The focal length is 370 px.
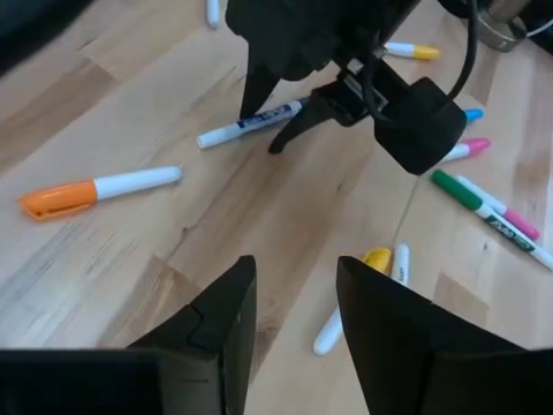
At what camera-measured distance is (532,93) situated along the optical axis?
46.5cm

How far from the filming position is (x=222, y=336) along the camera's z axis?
0.202 feet

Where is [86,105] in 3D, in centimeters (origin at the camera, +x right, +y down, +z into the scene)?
(-12.2, -6.6, 23.7)

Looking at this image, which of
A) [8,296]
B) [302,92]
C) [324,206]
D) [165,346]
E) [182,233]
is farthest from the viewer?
[302,92]

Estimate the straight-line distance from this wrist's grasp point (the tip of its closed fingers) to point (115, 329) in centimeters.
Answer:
12.5

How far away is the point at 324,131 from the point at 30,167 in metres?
0.206

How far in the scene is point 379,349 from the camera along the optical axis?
7.8 cm

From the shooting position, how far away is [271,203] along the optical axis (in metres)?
0.254

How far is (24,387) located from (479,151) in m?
0.408

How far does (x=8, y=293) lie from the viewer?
6.91 inches

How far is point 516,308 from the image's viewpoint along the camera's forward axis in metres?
0.293

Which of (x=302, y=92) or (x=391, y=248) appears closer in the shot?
(x=391, y=248)

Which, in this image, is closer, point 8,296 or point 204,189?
point 8,296

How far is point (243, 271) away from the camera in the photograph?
0.095 metres

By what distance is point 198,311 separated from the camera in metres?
0.070

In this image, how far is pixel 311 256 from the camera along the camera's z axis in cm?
24.7

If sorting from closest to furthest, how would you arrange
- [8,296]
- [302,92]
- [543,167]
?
[8,296] → [302,92] → [543,167]

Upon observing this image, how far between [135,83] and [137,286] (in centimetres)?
14.4

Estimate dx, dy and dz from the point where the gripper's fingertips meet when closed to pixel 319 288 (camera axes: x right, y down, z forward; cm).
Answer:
(2.0, 3.2, 12.9)

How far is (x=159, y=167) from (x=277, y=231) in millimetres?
86

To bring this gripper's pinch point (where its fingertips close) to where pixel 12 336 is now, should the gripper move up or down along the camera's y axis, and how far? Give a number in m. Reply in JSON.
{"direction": "down", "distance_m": 0.040}

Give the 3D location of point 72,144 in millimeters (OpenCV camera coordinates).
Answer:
(-124, -38, 221)

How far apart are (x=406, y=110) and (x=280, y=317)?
13.7 cm

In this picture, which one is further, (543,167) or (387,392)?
(543,167)

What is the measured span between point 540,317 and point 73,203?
1.142 ft

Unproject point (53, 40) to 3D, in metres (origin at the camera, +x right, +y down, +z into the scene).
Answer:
(-0.152, -0.114, 0.249)

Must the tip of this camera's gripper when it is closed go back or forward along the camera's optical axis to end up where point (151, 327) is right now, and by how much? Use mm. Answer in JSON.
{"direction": "forward", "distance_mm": 83}
